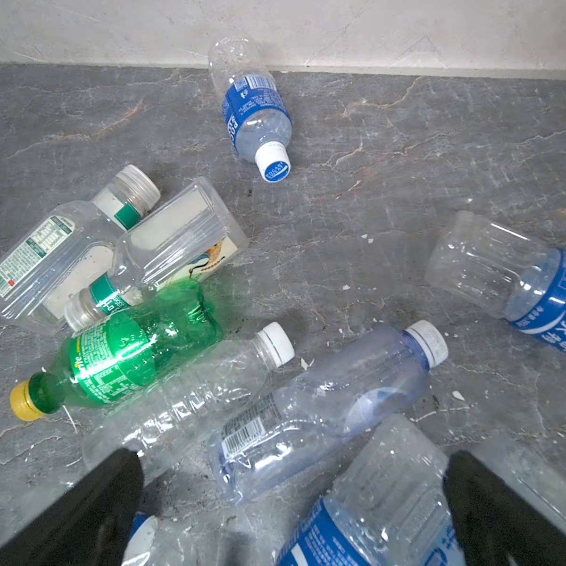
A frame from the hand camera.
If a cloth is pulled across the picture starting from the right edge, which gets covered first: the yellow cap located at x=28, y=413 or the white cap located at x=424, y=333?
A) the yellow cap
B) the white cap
B)
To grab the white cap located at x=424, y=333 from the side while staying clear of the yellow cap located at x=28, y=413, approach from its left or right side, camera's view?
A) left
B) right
B)
